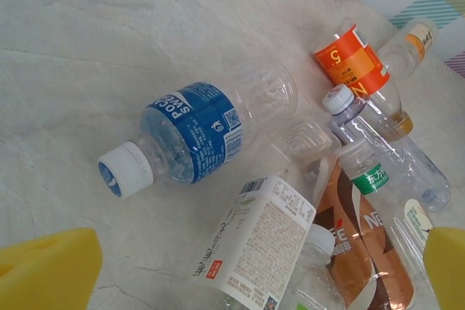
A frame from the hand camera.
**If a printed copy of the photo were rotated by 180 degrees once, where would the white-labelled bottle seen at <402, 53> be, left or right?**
left

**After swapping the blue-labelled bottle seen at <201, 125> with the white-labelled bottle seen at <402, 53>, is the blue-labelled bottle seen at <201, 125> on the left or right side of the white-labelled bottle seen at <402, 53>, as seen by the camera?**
right

